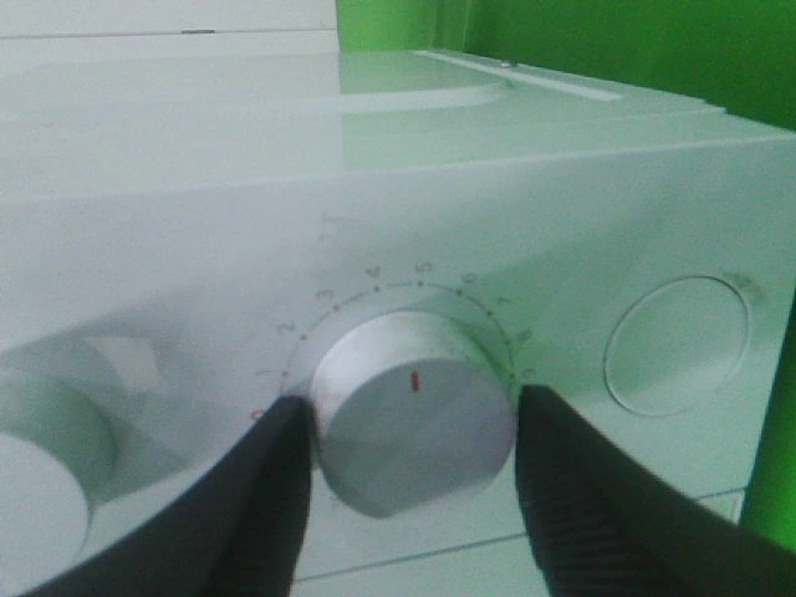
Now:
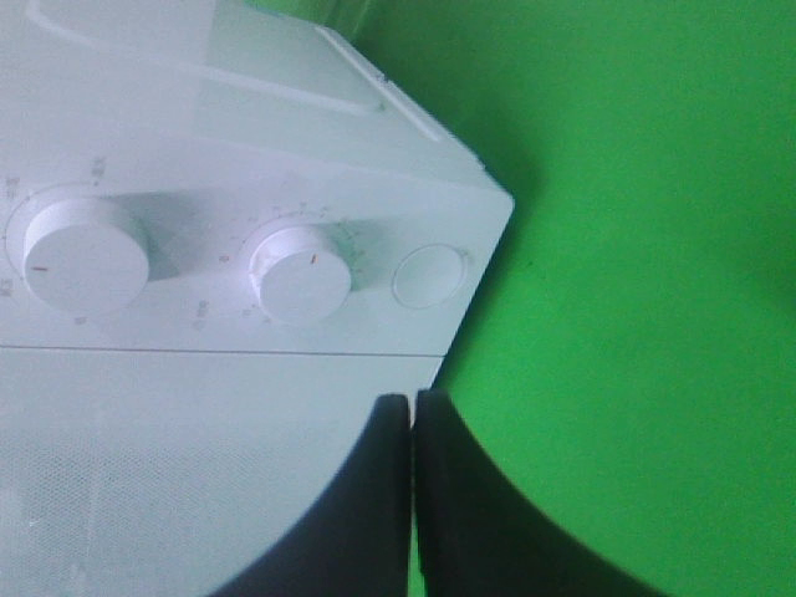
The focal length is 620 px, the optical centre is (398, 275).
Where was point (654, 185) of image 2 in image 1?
out of view
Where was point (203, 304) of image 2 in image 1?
hidden
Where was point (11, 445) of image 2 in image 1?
out of view
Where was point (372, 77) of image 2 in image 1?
[493, 68]
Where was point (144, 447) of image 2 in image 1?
out of view
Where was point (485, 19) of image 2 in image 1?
out of view
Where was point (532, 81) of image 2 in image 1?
out of view
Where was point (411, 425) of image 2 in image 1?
on the gripper
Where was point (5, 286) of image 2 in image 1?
out of view
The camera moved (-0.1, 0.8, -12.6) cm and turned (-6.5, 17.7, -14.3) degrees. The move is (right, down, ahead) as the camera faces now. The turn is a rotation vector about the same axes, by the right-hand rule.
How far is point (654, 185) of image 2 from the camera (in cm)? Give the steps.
In image 1: out of view, so can't triangulate
Depth by eye ≈ 22.4 cm
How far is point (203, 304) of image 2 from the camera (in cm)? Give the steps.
In image 1: hidden, so can't triangulate
Depth by eye ≈ 24.1 cm
